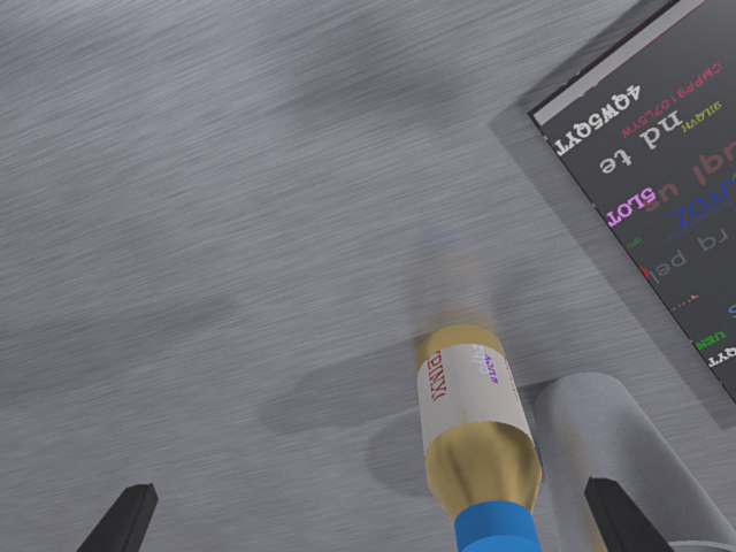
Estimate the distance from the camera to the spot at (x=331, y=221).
about 225 millimetres
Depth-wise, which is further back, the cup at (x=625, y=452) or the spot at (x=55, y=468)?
the spot at (x=55, y=468)
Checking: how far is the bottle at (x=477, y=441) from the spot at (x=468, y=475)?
about 13 millimetres
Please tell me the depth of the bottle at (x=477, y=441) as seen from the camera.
about 197 millimetres
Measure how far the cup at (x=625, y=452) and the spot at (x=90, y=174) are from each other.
about 264 millimetres
